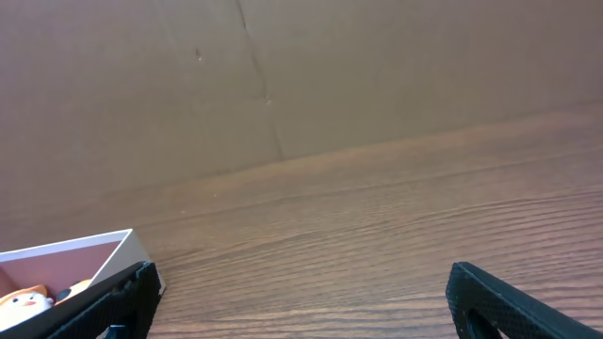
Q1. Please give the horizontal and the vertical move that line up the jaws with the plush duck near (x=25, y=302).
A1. 31.0 cm to the left, then 21.0 cm down

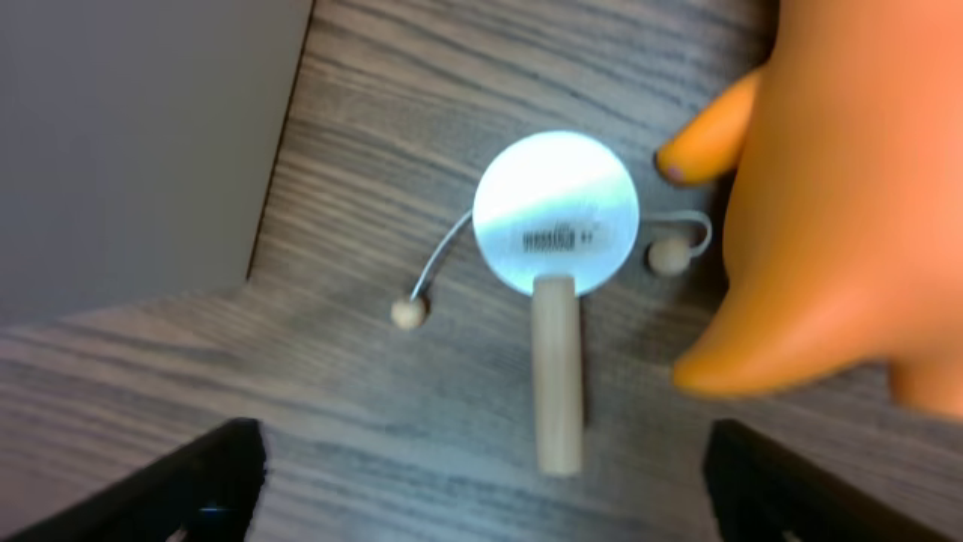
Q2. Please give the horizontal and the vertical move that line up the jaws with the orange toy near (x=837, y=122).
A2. 7.3 cm to the right, then 5.7 cm up

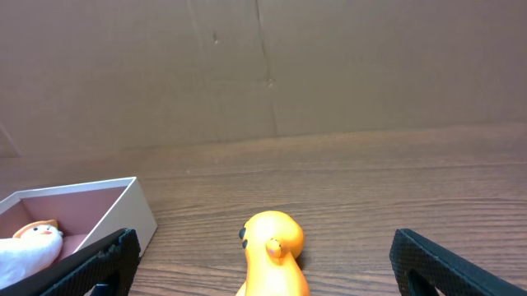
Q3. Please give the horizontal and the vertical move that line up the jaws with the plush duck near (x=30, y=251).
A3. 27.4 cm to the left, then 17.1 cm down

